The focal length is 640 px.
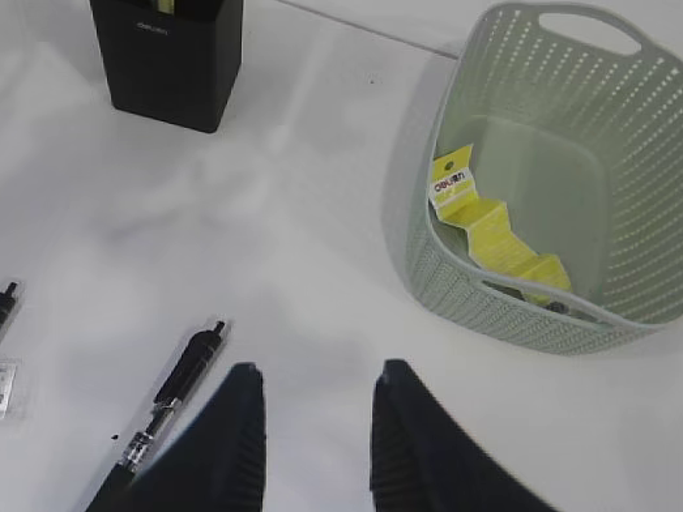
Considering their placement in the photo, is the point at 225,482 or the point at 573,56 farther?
the point at 573,56

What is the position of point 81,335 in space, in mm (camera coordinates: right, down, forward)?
(-150, 45, 367)

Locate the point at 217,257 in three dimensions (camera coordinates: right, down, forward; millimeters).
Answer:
(-78, 1, 402)

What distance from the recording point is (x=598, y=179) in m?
0.474

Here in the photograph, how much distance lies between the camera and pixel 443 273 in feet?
1.123

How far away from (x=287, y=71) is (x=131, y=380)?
254mm

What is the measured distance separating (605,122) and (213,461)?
45.1 centimetres

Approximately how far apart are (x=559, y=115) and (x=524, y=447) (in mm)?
242

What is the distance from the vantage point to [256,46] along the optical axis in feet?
1.598

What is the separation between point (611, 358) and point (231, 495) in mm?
378

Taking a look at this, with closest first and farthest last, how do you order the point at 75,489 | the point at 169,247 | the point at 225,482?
the point at 225,482 < the point at 75,489 < the point at 169,247

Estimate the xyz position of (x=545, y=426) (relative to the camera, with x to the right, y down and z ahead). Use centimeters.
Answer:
(12.0, 10.0, 38.4)

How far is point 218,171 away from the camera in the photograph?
1.416 feet

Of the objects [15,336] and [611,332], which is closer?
[611,332]

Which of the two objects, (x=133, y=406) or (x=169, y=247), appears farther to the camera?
(x=169, y=247)

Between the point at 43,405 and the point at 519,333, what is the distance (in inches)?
10.56

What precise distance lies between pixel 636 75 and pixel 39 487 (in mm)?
437

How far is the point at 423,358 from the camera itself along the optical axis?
39.2cm

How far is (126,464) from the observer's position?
0.331 meters

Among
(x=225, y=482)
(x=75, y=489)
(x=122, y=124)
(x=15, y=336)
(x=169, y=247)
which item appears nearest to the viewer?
(x=225, y=482)

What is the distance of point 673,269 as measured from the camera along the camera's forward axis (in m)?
0.369

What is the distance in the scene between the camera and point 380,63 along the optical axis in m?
0.498

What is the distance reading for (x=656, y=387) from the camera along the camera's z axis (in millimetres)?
406
